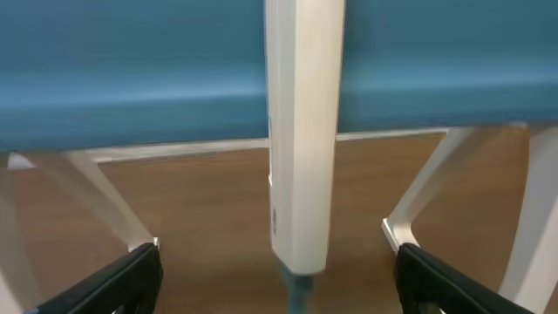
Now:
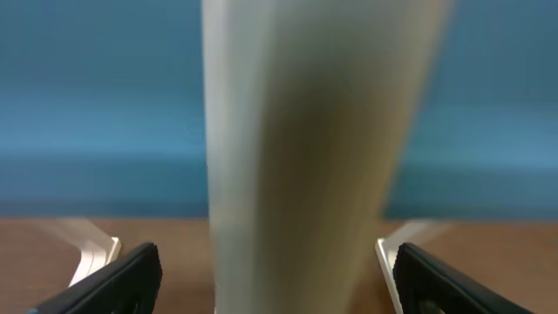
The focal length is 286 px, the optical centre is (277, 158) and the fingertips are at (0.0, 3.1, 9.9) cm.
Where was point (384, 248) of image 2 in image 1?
[390, 224]
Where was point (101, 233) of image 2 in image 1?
[146, 232]
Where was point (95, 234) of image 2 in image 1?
[141, 233]
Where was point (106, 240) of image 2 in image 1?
[149, 239]
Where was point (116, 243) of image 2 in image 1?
[157, 242]
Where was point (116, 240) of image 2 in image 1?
[156, 240]
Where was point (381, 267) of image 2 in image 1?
[389, 243]
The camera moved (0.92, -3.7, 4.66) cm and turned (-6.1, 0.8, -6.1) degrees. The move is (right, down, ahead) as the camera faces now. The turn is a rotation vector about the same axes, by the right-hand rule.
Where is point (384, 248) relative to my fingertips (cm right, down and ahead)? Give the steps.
In image 1: (390, 224)
Lens distortion: small
Without the rotation = (390, 224) rotated by (6.1, -0.8, 6.1) degrees = (377, 203)
Disparity in y = 203 − 248 = -45 px
Pixels from centre = 203 − 158 = 45 px
Depth = (focal length × move down − pixels from centre × move ahead) / disparity = (286 × (-3.7) − 45 × 4.66) / (-45) = (-1058.2 − 209.7) / (-45) = -1267.9 / (-45) = 28.2 cm
Right of the camera ≈ 10.7 cm
Down from the camera ≈ 8.9 cm
Offset = (right, down, depth) − fingertips = (10.7, 8.9, 28.2) − (0.0, 3.1, 9.9) = (10.7, 5.8, 18.3) cm
Would the fingertips close on that exact spot? no
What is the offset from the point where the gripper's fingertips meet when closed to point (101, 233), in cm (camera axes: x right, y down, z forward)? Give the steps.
In image 1: (146, 232)
Lens distortion: small
Without the rotation = (146, 232) rotated by (6.1, -0.8, 6.1) degrees = (138, 186)
Disparity in y = 186 − 233 = -47 px
Pixels from centre = 186 − 158 = 28 px
Depth = (focal length × move down − pixels from centre × move ahead) / disparity = (286 × (-3.7) − 28 × 4.66) / (-47) = (-1058.2 − 130.48) / (-47) = -1188.68 / (-47) = 25.3 cm
Right of the camera = (x − centre x) × depth / focal length = (101 − 277) × 25.3 / 286 = -15.6 cm
Down from the camera = (y − centre y) × depth / focal length = (233 − 158) × 25.3 / 286 = 6.6 cm
Offset = (right, down, depth) − fingertips = (-15.6, 6.6, 25.3) − (0.0, 3.1, 9.9) = (-15.6, 3.5, 15.4) cm
Would the fingertips close on that exact spot? no
